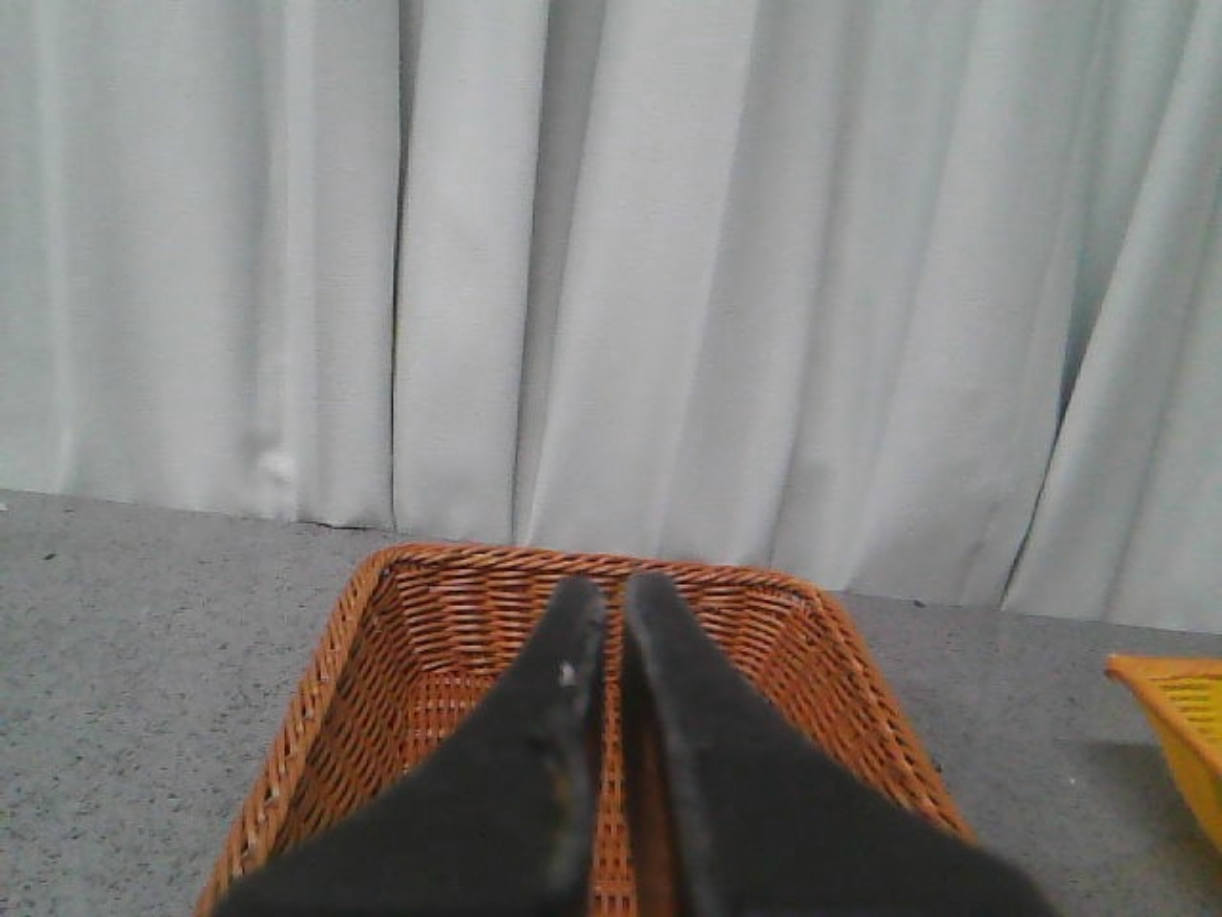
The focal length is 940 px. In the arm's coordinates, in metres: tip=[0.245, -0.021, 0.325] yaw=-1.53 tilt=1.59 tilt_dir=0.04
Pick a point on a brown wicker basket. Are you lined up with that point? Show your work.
Brown wicker basket: at (430, 619)
Going straight down, the gripper lands: below the image
Error right in the image ~ -0.053 m
Error up in the image ~ 0.323 m
Image right, in the arm's axes = (cos(yaw), sin(yaw)) = (cos(-1.53), sin(-1.53)) = (0.041, -0.999)
Image up, in the arm's axes = (-sin(yaw), cos(yaw)) = (0.999, 0.041)
Move = error right * image right + error up * image up = -0.053 * (0.041, -0.999) + 0.323 * (0.999, 0.041) = (0.321, 0.066) m
New position = tip + move = (0.245, -0.021) + (0.321, 0.066) = (0.566, 0.045) m
Length of the move = sqrt(0.321**2 + 0.066**2) = 0.328 m
Lined up (within 0.02 m)? 0.328 >= 0.02, so no
